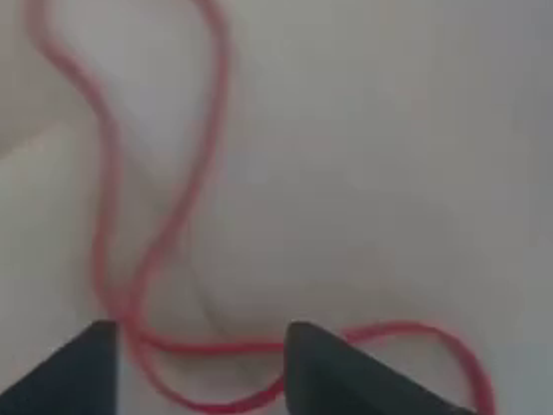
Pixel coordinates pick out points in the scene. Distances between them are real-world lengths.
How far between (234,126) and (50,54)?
36 mm

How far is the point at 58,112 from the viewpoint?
113 mm

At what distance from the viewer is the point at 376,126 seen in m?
0.128

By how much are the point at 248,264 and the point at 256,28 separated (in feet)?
0.142

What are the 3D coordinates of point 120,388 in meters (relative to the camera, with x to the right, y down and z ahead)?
(-0.028, 0.033, 0.114)

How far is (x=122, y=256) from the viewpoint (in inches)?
4.54

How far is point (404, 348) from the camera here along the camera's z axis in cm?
12.8

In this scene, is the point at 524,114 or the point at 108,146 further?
the point at 524,114

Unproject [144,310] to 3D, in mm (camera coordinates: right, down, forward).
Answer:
(-24, 19, 116)

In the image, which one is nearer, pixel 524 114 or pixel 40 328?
pixel 40 328

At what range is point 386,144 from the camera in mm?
128

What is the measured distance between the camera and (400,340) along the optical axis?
5.02 inches

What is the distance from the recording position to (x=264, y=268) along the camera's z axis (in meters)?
0.122

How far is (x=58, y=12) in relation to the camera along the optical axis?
0.114 m

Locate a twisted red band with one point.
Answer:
[160,216]

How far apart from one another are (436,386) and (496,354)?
0.013 metres
